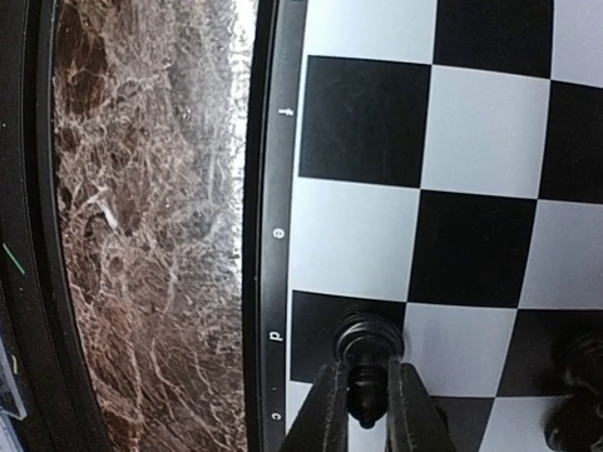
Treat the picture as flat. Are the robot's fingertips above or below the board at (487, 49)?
In the picture, the robot's fingertips are below the board at (487, 49).
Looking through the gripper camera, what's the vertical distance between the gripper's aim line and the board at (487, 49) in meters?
Shift 0.07 meters up to line up.
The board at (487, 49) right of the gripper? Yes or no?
Yes.
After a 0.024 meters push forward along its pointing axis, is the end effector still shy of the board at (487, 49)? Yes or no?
Yes.
